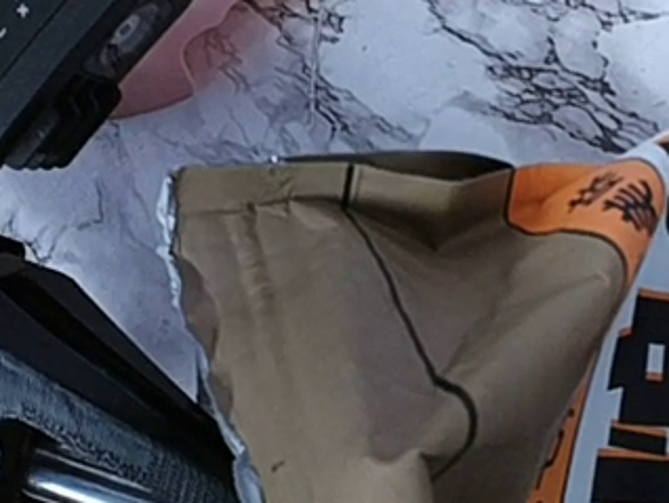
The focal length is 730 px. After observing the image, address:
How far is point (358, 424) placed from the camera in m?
0.08

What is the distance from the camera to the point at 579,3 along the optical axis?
0.692ft

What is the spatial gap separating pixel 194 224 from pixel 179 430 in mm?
43

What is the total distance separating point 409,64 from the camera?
0.741 ft

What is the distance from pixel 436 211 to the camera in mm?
121

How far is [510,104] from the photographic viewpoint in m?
0.21

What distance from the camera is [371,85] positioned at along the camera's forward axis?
9.00 inches

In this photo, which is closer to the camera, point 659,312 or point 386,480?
point 386,480

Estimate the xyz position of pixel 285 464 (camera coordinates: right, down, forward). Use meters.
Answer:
(-0.006, 0.023, 0.078)

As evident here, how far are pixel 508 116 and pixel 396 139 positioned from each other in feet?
0.11

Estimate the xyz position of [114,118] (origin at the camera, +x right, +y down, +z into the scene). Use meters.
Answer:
(-0.083, -0.049, 0.261)

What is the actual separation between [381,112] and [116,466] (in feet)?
0.47

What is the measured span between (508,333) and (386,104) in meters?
0.14

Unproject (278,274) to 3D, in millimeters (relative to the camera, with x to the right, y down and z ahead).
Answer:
(-8, 3, 100)

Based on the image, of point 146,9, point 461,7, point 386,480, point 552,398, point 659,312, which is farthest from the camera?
point 461,7

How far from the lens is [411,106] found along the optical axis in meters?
0.22

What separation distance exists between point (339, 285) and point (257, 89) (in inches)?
6.17

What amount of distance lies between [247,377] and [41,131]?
6.3cm

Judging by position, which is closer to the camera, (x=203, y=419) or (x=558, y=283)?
(x=558, y=283)

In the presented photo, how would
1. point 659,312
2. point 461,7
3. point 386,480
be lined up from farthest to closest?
point 461,7 → point 659,312 → point 386,480

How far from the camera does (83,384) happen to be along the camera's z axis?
12.0 centimetres

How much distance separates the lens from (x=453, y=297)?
10.9 cm
